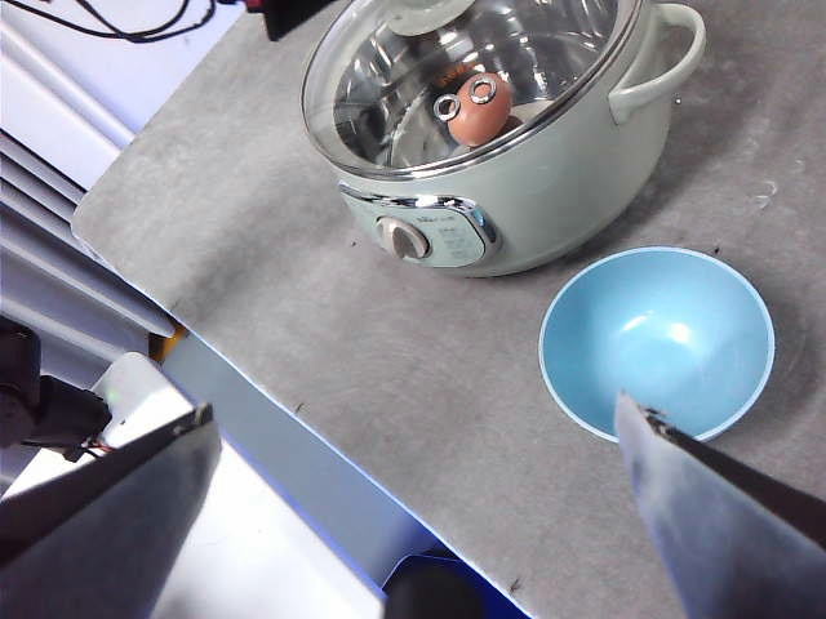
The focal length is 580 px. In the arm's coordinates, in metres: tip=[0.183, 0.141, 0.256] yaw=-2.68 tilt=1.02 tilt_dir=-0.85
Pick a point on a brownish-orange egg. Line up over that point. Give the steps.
Brownish-orange egg: at (478, 123)
Where the gripper would land: (589, 589)
Gap right in the picture ≈ -0.020 m
Gap up in the picture ≈ 0.296 m
Picture right, in the arm's axes = (cos(yaw), sin(yaw)) = (cos(-2.68), sin(-2.68)) = (-0.895, -0.445)
Picture up, in the arm's axes = (-sin(yaw), cos(yaw)) = (0.445, -0.895)
Move = gap right × picture right + gap up × picture up = -0.020 × (-0.895, -0.445) + 0.296 × (0.445, -0.895) = (0.150, -0.256) m
New position = tip + move = (0.183, 0.141) + (0.150, -0.256) = (0.333, -0.115) m
Length of the move = √(0.150² + (-0.256)²) = 0.297 m
Lined up before moving (within 0.02 m)? 0.297 ≥ 0.02, so no
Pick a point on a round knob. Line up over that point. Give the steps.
Round knob: at (400, 237)
Where the gripper would land: (589, 589)
Gap right in the picture ≈ -0.078 m
Gap up in the picture ≈ 0.202 m
Picture right, in the arm's axes = (cos(yaw), sin(yaw)) = (cos(-2.68), sin(-2.68)) = (-0.895, -0.445)
Picture up, in the arm's axes = (-sin(yaw), cos(yaw)) = (0.445, -0.895)
Move = gap right × picture right + gap up × picture up = -0.078 × (-0.895, -0.445) + 0.202 × (0.445, -0.895) = (0.160, -0.146) m
New position = tip + move = (0.183, 0.141) + (0.160, -0.146) = (0.343, -0.005) m
Length of the move = √(0.160² + (-0.146)²) = 0.217 m
Lined up before moving (within 0.02 m)? 0.217 ≥ 0.02, so no
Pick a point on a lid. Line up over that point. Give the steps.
Lid: at (420, 87)
Where the gripper would land: (589, 589)
Gap right in the picture ≈ -0.070 m
Gap up in the picture ≈ 0.374 m
Picture right, in the arm's axes = (cos(yaw), sin(yaw)) = (cos(-2.68), sin(-2.68)) = (-0.895, -0.445)
Picture up, in the arm's axes = (-sin(yaw), cos(yaw)) = (0.445, -0.895)
Move = gap right × picture right + gap up × picture up = -0.070 × (-0.895, -0.445) + 0.374 × (0.445, -0.895) = (0.229, -0.304) m
New position = tip + move = (0.183, 0.141) + (0.229, -0.304) = (0.412, -0.163) m
Length of the move = √(0.229² + (-0.304)²) = 0.381 m
Lined up before moving (within 0.02 m)? 0.381 ≥ 0.02, so no
